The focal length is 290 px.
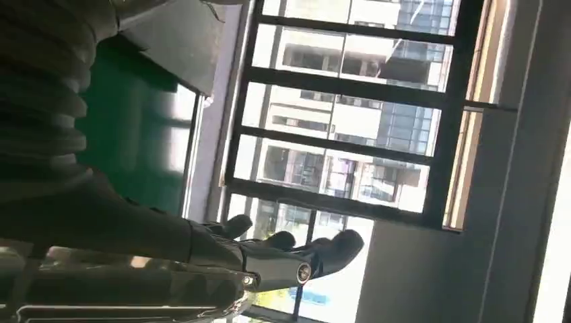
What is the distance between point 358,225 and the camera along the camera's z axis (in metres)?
2.320

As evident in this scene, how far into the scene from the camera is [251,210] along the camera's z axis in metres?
2.517
